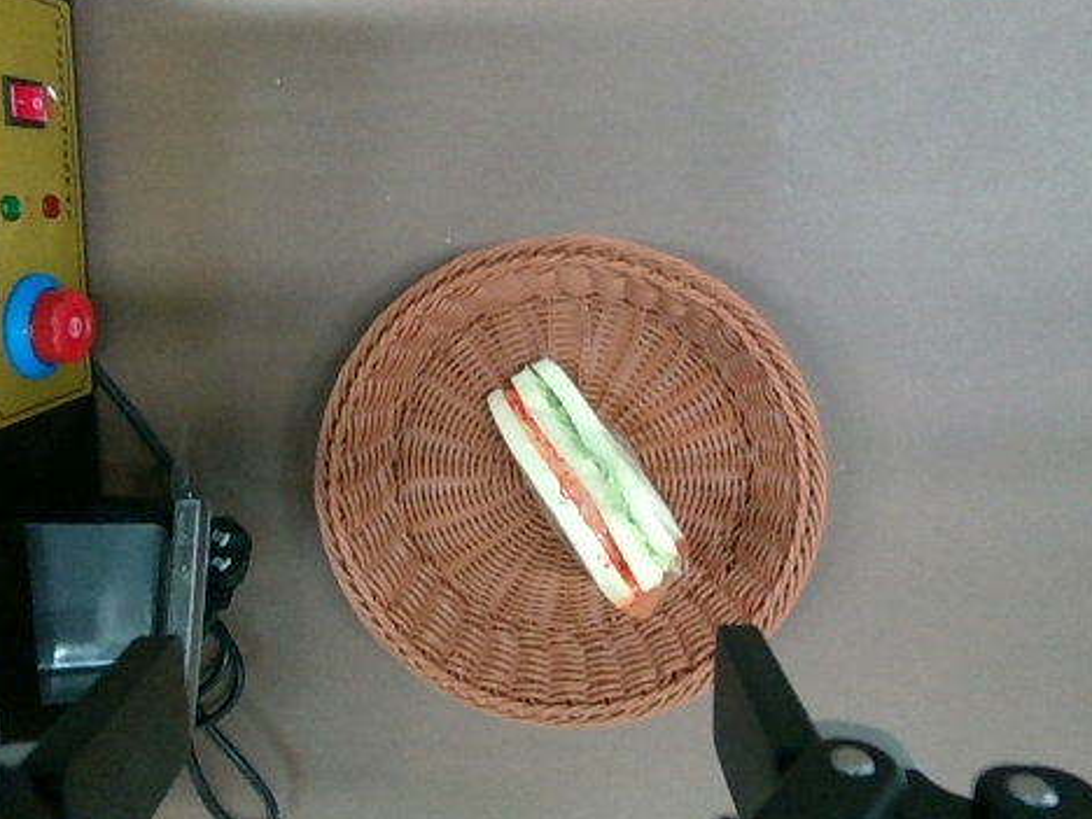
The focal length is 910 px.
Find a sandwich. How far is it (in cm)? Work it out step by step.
Position in the image: (593, 488)
Endpoints: (551, 514), (635, 459)
Span in the image = sqrt((635 - 551)^2 + (514 - 459)^2) = 100 px
Actual span: about 5.3 cm
Depth = focal length * actual span / span in the image = 910 * 5.3 / 100 = 48.2 cm
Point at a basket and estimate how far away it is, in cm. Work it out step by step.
Position in the image: (453, 565)
Endpoints: (318, 480), (824, 480)
Span in the image = 824 - 318 = 506 px
Actual span: about 28.9 cm
Depth = focal length * actual span / span in the image = 910 * 28.9 / 506 = 52.0 cm
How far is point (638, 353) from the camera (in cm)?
54.3
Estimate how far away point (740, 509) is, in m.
0.557
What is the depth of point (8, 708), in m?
0.485
